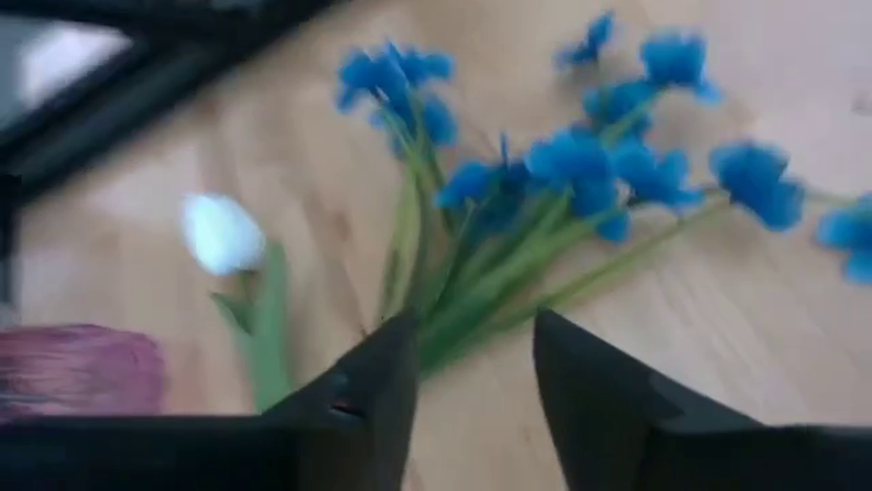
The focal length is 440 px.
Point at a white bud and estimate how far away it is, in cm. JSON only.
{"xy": [224, 233], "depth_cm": 21.7}
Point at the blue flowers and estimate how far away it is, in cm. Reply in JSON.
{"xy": [547, 177], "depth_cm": 16.4}
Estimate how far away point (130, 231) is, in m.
0.28
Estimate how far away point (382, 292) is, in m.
0.21
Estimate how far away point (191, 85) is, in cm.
29.4
